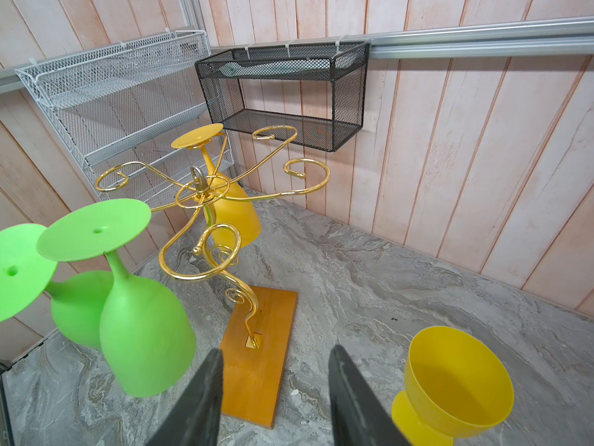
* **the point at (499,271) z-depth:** 53.6 cm
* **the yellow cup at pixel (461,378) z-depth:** 30.2 cm
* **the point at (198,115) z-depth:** 58.8 cm
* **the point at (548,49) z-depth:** 32.0 cm
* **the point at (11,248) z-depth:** 18.6 cm
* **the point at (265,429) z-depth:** 37.2 cm
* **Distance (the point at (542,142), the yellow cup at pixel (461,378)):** 34.2 cm
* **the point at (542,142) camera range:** 40.3 cm
